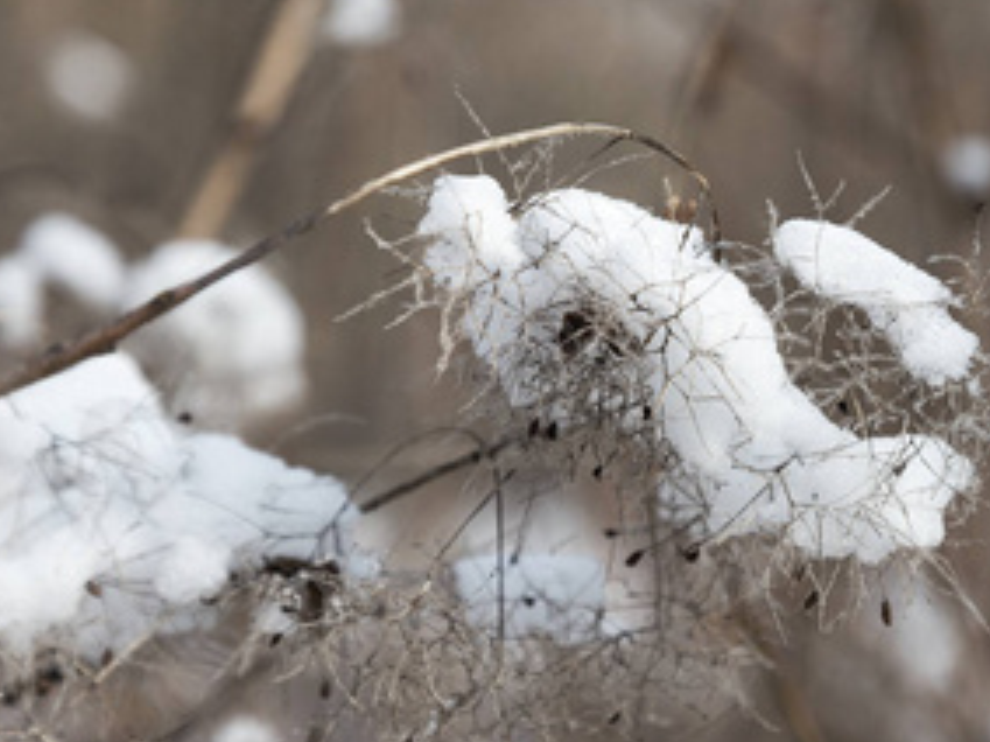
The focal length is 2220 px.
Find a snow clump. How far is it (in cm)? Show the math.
Position in the image: (701, 365)
Opposite edges: (421, 225), (967, 491)
Apparent span = sqrt((967 - 421)^2 + (491 - 225)^2) = 607 px
Real span: about 9.1 cm
Distance = focal length * real span / apparent span = 2220 * 9.1 / 607 = 33.3 cm
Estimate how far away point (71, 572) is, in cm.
36.6
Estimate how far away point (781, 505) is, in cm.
33.4
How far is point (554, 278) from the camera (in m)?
0.333
